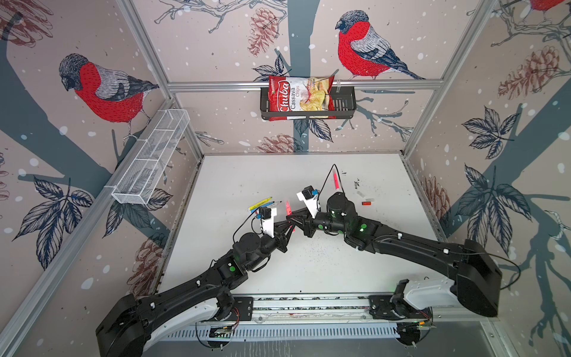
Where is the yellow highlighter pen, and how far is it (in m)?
(264, 200), 1.024 m
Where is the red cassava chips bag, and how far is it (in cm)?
(285, 93), 89.1 cm
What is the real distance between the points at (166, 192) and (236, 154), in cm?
43.1
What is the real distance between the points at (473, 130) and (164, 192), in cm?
126.0
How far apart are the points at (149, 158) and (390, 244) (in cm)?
83.6
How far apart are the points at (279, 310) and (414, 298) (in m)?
0.433
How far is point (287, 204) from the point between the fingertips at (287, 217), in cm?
5.2
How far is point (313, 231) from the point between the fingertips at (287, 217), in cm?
10.4
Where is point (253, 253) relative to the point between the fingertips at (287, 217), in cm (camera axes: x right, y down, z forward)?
-8.4, 6.0, -16.6
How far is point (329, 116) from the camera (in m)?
0.918
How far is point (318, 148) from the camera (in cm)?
125.4
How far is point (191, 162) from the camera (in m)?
1.233
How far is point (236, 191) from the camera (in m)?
1.076
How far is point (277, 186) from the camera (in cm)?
109.0
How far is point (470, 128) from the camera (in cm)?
80.4
